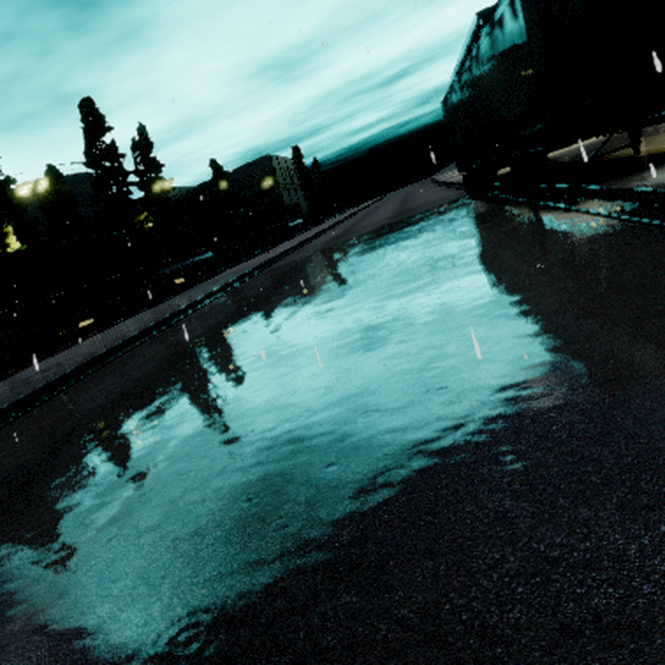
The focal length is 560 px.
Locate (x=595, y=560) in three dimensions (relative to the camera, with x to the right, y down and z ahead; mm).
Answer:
(962, 852, 2106)

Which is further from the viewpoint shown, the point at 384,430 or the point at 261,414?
the point at 261,414

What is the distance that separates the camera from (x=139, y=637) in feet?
7.88

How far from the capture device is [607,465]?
2.70 meters

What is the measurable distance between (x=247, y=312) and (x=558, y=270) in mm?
8407

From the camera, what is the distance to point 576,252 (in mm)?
7501

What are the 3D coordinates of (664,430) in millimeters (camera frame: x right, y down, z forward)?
(1570, 491, 2859)

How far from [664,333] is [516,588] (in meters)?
2.65

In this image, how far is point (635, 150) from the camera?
549 inches

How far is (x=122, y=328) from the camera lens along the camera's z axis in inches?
842

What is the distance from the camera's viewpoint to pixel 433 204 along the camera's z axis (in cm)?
3046

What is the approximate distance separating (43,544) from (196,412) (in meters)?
2.47

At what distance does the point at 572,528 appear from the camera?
2.32 metres

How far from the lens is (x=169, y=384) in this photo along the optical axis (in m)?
8.28

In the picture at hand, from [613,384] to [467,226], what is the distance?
1192cm

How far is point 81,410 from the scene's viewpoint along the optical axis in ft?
28.5

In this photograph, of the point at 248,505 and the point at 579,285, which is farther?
the point at 579,285

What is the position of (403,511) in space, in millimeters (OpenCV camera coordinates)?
(354, 919, 2826)

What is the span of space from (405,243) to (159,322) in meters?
7.89

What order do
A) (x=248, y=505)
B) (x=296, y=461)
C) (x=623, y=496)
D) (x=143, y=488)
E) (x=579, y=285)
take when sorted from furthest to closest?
1. (x=579, y=285)
2. (x=143, y=488)
3. (x=296, y=461)
4. (x=248, y=505)
5. (x=623, y=496)

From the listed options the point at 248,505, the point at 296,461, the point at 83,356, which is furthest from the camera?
the point at 83,356

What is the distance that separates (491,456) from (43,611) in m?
2.69

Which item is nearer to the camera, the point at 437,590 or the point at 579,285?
the point at 437,590
